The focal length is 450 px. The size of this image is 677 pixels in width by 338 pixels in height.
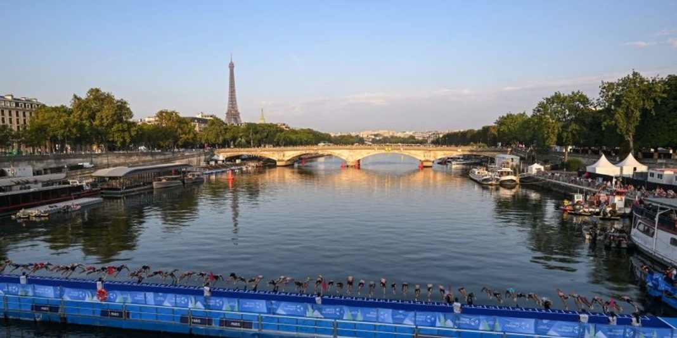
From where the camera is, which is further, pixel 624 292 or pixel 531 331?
pixel 624 292

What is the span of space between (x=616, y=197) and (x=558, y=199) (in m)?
19.0

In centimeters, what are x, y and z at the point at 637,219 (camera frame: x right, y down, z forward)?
(2800, 478, 4256)

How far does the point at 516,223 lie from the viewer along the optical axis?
56.3 m

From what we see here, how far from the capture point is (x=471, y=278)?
34438 millimetres

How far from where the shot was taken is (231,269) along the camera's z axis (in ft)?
120

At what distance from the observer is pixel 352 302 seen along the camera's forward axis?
906 inches

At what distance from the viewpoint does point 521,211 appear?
2591 inches

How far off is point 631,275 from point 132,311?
3526cm

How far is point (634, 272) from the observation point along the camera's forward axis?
34594mm

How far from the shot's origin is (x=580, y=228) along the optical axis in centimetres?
5209

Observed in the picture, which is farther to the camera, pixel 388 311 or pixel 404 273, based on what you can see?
pixel 404 273

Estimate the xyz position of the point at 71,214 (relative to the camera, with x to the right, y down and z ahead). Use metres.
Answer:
(-37.22, 6.40, 63.28)

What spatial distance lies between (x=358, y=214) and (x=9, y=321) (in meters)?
43.0

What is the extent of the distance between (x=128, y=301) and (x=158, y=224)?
3346 centimetres

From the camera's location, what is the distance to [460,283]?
3322 cm

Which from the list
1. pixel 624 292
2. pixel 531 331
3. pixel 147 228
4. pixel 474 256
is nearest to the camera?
pixel 531 331

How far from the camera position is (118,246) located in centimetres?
4491

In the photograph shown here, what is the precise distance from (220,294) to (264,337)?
342 cm

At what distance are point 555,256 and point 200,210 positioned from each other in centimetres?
4794

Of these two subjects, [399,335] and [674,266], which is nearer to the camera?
[399,335]

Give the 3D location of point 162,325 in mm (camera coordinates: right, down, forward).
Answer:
(-9493, 8432, 24516)

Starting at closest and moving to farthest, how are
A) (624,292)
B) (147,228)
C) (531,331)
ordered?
1. (531,331)
2. (624,292)
3. (147,228)
